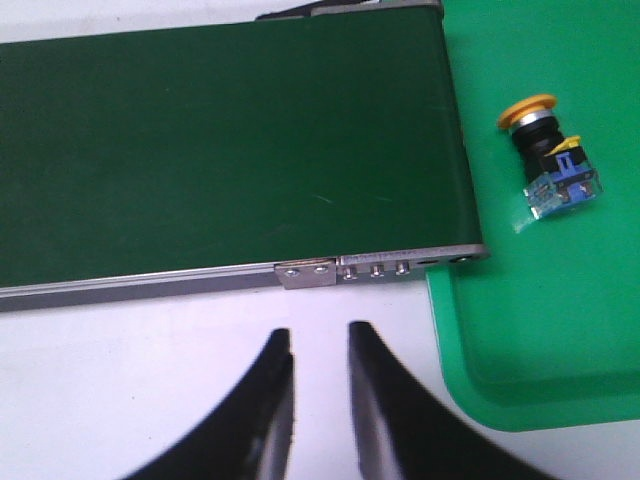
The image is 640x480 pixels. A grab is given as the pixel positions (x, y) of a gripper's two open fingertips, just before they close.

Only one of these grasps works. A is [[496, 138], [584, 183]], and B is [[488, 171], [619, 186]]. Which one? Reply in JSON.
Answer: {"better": "B", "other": "too_narrow"}

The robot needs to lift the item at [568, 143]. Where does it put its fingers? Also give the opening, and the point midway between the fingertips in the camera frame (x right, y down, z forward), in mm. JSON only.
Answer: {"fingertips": [[485, 170], [579, 128]], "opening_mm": 67, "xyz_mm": [131, -50, 309]}

